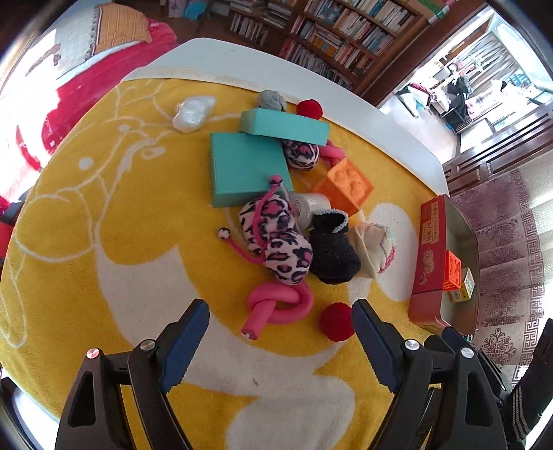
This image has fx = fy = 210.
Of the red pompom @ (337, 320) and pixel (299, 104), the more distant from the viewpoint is pixel (299, 104).
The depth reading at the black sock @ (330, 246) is 7.8 inches.
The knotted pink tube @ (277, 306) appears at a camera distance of 8.0 inches.
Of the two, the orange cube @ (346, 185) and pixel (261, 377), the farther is the orange cube @ (346, 185).
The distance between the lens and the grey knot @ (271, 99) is 9.6 inches.
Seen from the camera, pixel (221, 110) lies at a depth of 10.0 inches.
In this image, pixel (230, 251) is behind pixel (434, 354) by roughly 5.7 inches.
